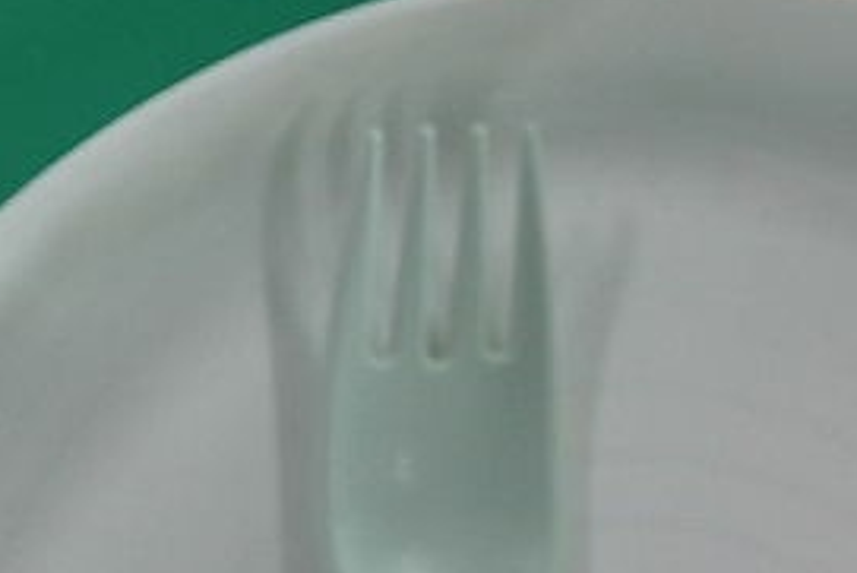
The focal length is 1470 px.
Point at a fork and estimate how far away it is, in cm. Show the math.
Pixel: (437, 447)
Edges: (330, 538), (557, 529)
Size in pixels = √((557 − 330)² + (538 − 529)²) = 227 px
True size ≈ 2.3 cm
Distance from the camera = focal length × true size / size in pixels = 1470 × 2.3 / 227 = 14.9 cm
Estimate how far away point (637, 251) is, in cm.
15.1
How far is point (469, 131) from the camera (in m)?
0.15
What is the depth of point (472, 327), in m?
0.15
